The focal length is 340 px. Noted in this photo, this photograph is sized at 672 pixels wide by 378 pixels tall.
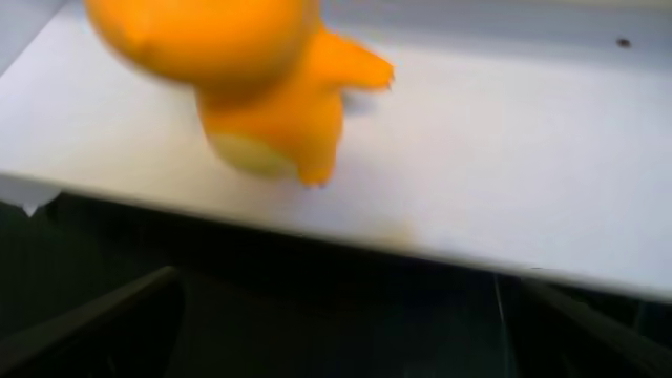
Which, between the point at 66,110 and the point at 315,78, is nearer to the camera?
the point at 315,78

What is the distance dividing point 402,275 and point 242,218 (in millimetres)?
131

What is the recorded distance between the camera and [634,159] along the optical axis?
0.174 m

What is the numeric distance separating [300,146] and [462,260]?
3.60 inches

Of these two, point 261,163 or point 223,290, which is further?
point 223,290

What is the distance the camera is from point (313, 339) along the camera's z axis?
0.231 m

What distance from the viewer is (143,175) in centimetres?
19.2

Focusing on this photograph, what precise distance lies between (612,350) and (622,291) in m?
0.114

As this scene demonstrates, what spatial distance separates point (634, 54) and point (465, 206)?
0.156m

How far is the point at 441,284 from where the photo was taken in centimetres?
24.3

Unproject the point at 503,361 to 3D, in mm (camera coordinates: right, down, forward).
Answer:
(112, 111, 217)

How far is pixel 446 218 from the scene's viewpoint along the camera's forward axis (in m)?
0.166

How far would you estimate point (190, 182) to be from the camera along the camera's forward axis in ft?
0.615

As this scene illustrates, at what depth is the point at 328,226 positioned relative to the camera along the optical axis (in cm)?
16.9

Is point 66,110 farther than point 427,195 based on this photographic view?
Yes

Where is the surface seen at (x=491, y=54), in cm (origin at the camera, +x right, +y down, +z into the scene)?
(10.4, -8.6, 21.5)

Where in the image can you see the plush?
(268, 78)

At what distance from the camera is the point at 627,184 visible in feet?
0.550
